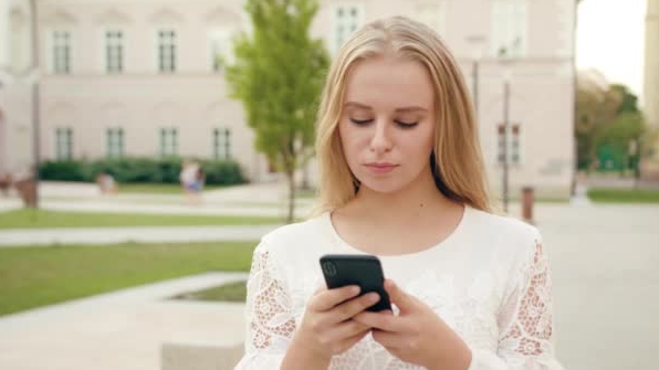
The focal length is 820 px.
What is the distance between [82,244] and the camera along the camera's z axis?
53.3ft

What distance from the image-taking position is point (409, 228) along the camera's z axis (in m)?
2.21

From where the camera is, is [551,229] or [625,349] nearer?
[625,349]

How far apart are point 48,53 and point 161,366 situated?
127ft

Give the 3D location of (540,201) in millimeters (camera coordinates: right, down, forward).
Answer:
(7953, 626, 30896)

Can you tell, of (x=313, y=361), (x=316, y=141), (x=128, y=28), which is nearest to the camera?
(x=313, y=361)

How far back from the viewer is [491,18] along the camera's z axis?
35.5 metres

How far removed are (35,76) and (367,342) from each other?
26.0 meters

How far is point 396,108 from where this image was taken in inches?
81.6

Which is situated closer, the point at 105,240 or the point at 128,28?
the point at 105,240

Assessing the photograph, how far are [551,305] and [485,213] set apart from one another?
0.31 meters

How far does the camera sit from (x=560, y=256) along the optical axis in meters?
14.5

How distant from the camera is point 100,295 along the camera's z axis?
430 inches

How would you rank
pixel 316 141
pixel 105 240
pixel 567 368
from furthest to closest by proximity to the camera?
pixel 105 240 → pixel 567 368 → pixel 316 141

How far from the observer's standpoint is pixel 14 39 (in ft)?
132

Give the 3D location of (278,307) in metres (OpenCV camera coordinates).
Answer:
(-0.14, 0.33, 2.19)

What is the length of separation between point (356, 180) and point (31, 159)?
4182 centimetres

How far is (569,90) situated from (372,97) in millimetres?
34562

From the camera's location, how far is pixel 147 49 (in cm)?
4026

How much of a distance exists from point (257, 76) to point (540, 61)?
19.2m

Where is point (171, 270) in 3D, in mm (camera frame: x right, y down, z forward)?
(-2567, 1387, 13340)

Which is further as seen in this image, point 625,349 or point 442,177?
point 625,349

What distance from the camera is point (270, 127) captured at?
18.7 metres
